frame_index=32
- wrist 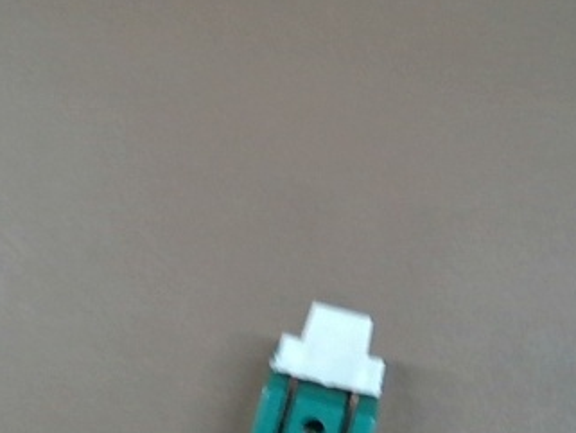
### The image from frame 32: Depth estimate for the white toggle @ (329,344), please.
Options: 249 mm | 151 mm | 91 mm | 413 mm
249 mm

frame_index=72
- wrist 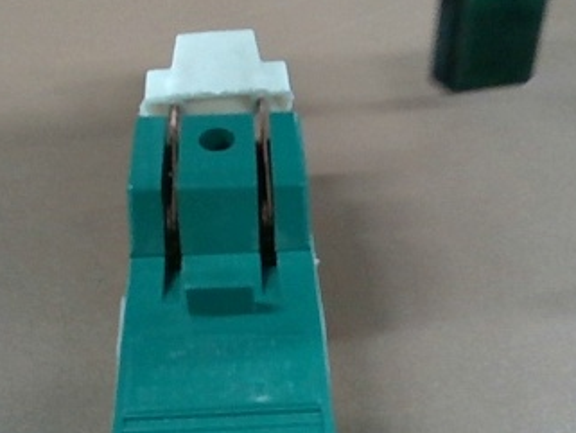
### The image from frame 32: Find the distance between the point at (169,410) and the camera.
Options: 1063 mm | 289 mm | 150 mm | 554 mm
289 mm

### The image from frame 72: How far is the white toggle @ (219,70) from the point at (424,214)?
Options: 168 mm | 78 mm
78 mm

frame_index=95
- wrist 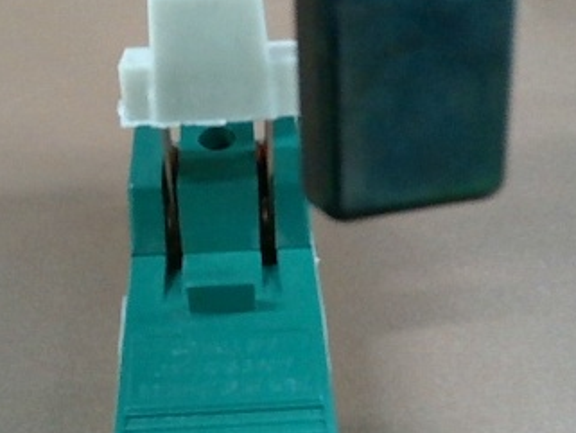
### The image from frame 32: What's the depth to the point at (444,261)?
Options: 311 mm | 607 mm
311 mm

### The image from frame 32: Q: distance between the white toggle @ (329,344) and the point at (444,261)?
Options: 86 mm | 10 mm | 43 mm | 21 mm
86 mm

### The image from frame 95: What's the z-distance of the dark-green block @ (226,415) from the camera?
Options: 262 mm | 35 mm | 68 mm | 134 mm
134 mm

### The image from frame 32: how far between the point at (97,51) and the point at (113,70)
14 mm

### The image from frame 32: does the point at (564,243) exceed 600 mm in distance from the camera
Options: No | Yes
No

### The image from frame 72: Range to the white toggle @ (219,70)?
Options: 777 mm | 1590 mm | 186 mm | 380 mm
186 mm

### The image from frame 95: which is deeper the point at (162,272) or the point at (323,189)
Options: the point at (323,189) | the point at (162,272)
the point at (162,272)

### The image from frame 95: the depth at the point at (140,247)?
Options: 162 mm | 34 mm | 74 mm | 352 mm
162 mm

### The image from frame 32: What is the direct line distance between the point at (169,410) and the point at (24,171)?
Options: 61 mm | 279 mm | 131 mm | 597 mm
131 mm

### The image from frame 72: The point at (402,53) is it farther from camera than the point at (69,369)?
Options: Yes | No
Yes

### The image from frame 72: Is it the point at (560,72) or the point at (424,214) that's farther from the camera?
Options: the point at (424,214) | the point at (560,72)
the point at (560,72)

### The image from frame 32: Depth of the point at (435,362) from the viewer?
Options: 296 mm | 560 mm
296 mm

